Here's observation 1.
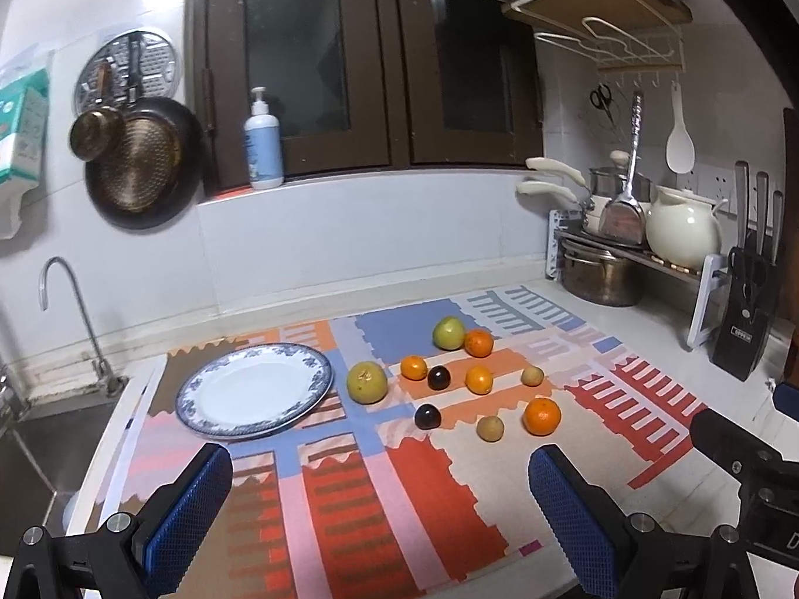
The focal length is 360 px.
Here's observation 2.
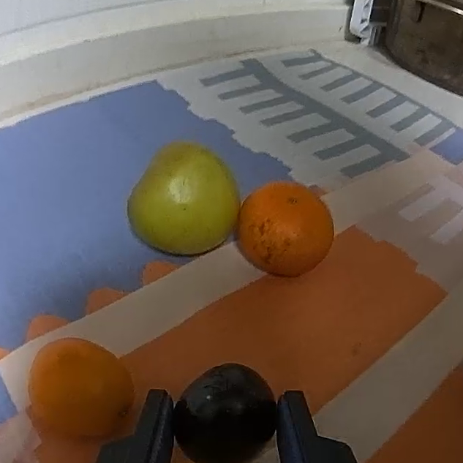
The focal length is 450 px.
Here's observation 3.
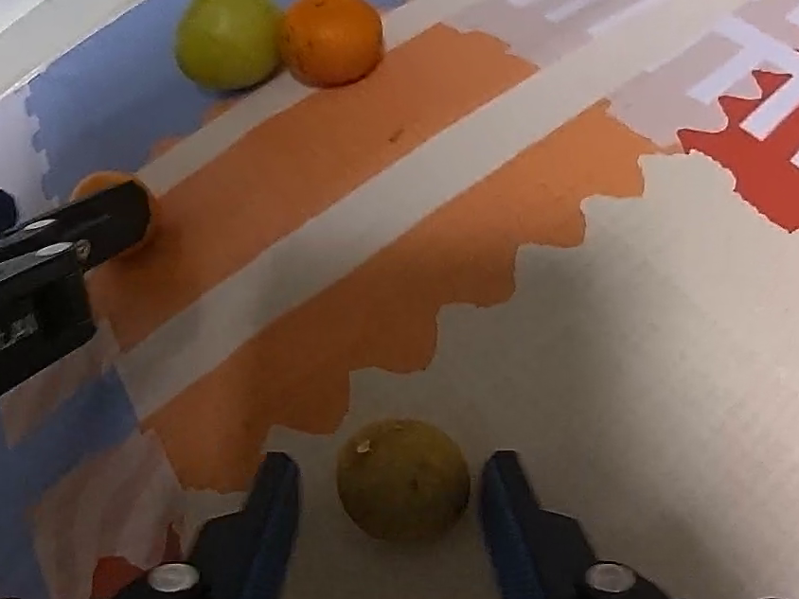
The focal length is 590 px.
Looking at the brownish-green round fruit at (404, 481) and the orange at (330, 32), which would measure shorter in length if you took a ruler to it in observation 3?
brownish-green round fruit
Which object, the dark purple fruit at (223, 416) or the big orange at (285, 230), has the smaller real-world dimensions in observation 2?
dark purple fruit
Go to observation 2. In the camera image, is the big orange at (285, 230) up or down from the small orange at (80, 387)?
up
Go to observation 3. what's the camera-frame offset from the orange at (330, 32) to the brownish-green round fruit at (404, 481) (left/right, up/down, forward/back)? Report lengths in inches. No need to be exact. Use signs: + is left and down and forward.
(-1, +5, -3)
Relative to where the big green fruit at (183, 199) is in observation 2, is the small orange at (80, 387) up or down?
down
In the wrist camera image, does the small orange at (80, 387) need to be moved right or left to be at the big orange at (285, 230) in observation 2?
right
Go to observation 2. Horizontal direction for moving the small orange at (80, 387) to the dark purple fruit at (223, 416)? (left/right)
right
